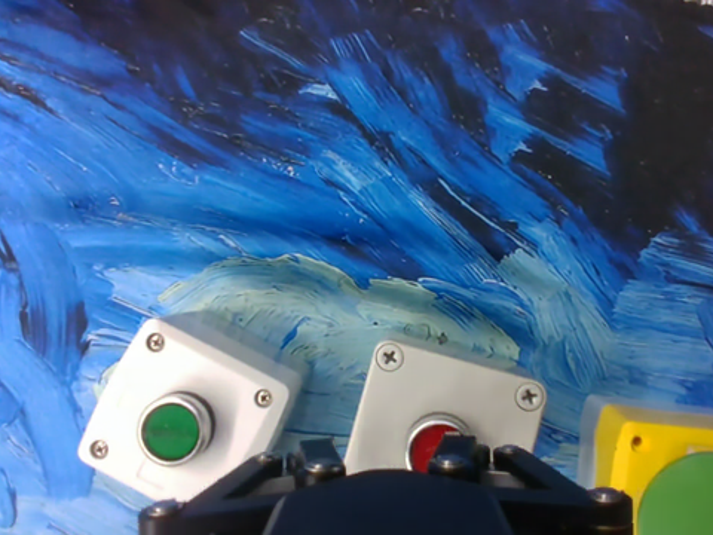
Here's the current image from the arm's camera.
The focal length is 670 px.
How distant is the point at <474, 152> from the point at <164, 52>? (Unit: metres) Digits only.
0.173

Estimate, in the real 3D scene, the distance from the small green button box at <173, 431> to the point at <305, 317>. (Unit: metres) Digits only.
0.100

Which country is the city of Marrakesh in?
Marrakesh is in Morocco.

Looking at this photo, is the small green button box at <173, 431> farther from the camera than the point at <164, 52>?
no

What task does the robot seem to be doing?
It seems to be lining up to press a button, probably the red one.

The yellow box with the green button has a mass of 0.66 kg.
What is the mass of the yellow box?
0.66 kg

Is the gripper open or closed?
It's hard to tell, because the gripper's fingertips can't be seen clearly.

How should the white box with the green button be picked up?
Hold it by its sides so that the button on top isn't pressed by accident.

